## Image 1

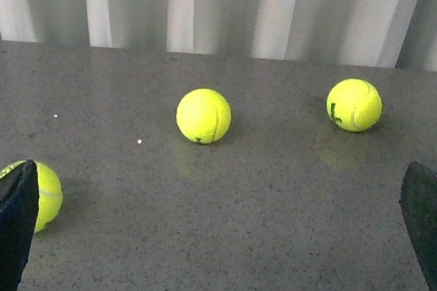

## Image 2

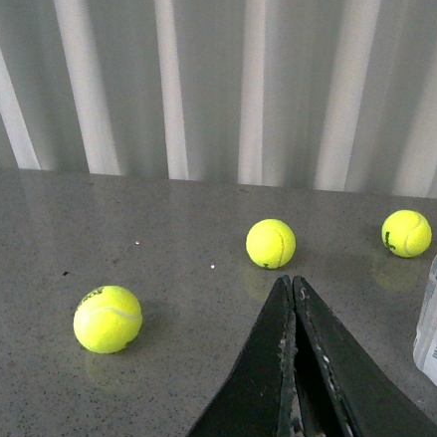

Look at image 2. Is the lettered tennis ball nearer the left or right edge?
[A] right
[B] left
B
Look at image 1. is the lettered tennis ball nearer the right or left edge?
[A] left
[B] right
B
